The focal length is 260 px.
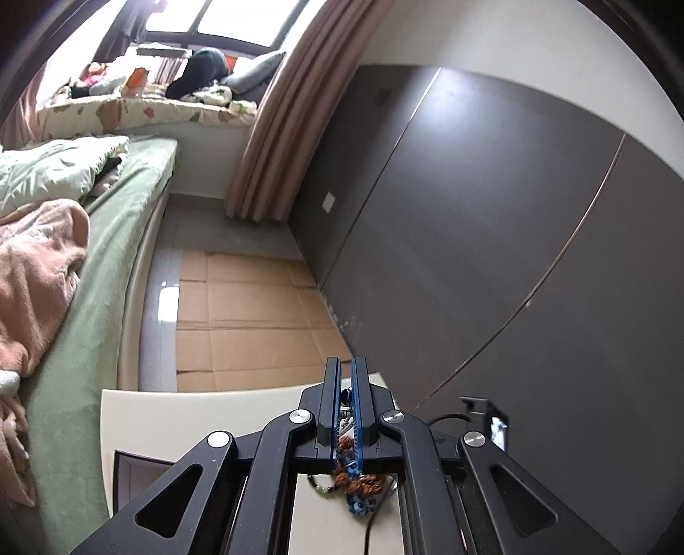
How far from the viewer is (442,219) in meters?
0.750

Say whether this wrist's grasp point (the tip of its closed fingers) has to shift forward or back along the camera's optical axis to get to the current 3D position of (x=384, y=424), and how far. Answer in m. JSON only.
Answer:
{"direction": "back", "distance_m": 0.053}

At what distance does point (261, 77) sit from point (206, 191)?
2.724 feet

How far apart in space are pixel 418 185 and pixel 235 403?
842 mm

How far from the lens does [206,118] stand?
105.4cm

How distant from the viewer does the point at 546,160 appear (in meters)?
0.456

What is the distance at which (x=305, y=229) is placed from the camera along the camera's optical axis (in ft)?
4.967

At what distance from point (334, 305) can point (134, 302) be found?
2.804 feet

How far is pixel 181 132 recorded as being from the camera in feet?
3.402

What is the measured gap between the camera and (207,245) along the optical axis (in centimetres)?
121.9

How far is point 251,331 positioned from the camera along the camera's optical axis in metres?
0.962

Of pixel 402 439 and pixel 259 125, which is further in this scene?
pixel 259 125

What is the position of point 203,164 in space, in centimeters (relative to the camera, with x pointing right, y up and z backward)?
(-82.7, 77.9, -124.3)

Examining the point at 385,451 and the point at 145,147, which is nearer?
the point at 385,451

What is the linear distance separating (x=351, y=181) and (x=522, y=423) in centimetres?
116.7

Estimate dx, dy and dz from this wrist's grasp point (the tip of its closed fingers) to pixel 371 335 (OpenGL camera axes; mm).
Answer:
(105, -113, -872)

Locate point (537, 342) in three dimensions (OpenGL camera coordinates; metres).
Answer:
(0.462, -0.108, -0.500)

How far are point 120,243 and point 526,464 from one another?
1107 millimetres

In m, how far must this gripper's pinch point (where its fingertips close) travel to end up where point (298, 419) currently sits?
0.055

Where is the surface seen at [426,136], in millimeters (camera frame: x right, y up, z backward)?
(296, 578, -790)

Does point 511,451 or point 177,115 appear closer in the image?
point 511,451

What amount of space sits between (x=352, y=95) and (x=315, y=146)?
39.4cm

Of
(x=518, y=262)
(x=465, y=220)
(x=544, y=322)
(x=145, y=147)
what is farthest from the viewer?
(x=145, y=147)

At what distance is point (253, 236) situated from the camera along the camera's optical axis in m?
1.462

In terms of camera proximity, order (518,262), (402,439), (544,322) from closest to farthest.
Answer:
(402,439), (544,322), (518,262)

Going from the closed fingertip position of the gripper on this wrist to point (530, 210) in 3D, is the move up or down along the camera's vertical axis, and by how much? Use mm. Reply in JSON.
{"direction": "up", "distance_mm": 253}

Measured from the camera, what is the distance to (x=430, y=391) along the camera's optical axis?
75.4 cm
